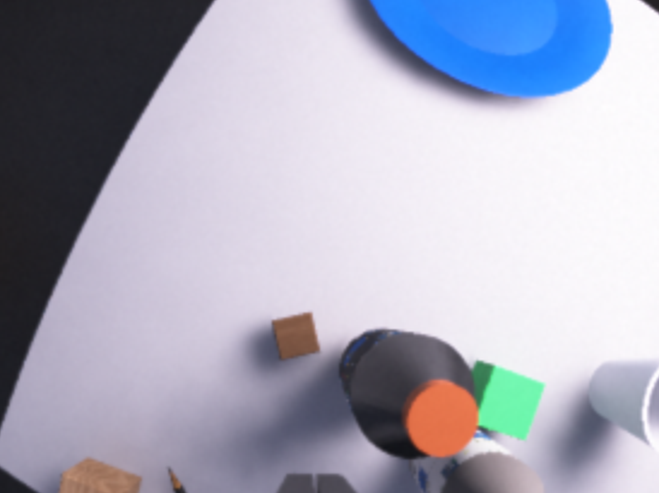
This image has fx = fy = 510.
Estimate depth: the spot at (x=30, y=123). Answer in cm.
Answer:
109.7 centimeters
Of the two, the block at pixel (x=506, y=400) and the bottle at pixel (x=388, y=383), which one is farther back?
Answer:
the block
Looking at this photo, what's the depth of the cube at pixel (x=297, y=335) in cm?
Answer:
36.0 centimeters
Work out how far the bottle at pixel (x=388, y=383) is from the cube at pixel (x=297, y=335). Answer in cm.
Answer:
14.2 centimeters
What is the depth value of the spot at (x=499, y=220) in cm?
Answer:
40.8 centimeters
what is distance between the block at pixel (x=506, y=400) and the spot at (x=650, y=179)
Answer in cm.
Answer:
26.6 centimeters
